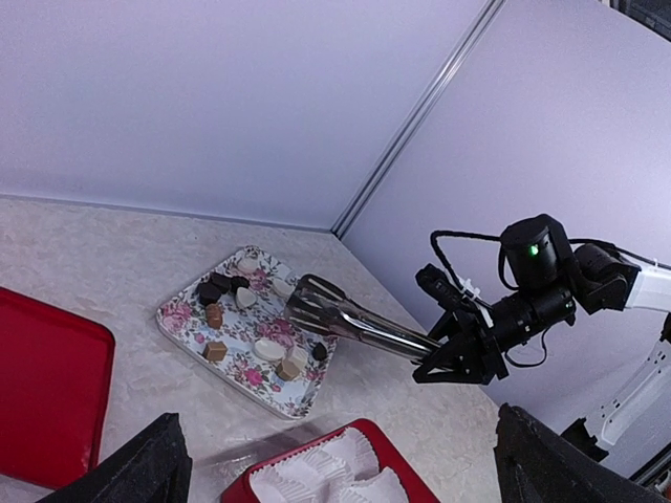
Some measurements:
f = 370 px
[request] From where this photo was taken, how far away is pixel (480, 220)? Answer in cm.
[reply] 81.3 centimetres
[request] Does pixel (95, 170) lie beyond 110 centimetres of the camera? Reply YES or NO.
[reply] NO
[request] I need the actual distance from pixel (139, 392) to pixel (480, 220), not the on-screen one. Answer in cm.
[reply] 75.7 centimetres
